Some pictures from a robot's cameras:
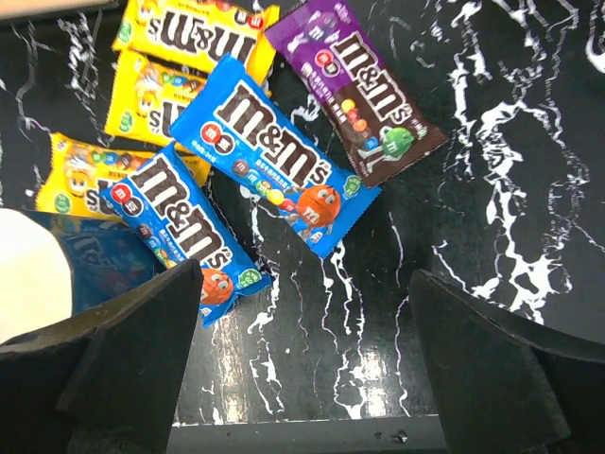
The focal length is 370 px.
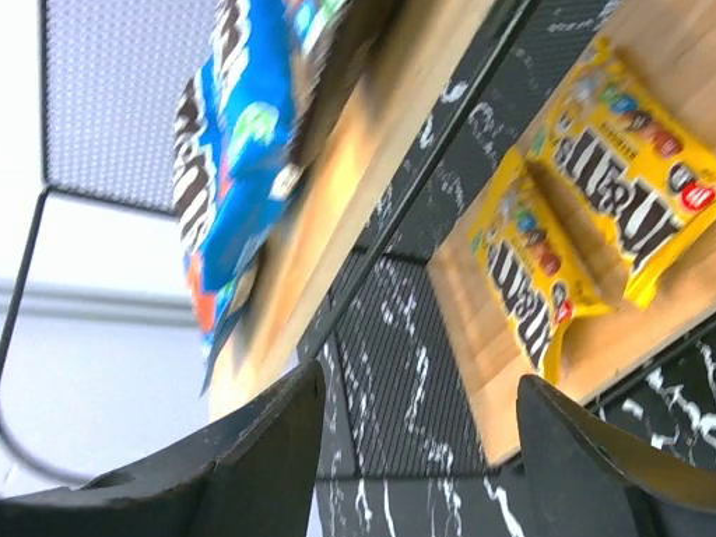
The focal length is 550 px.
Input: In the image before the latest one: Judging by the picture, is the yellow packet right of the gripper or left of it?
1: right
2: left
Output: 2
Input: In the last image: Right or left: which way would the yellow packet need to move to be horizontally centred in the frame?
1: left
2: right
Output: 1
